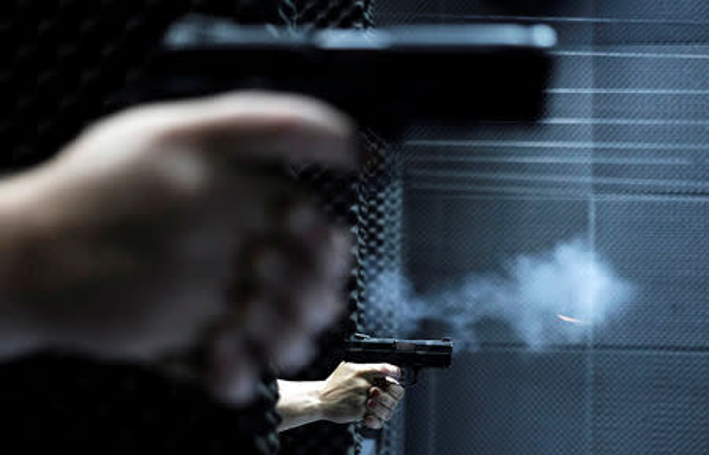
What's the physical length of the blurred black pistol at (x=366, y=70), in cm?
Around 19.0 cm
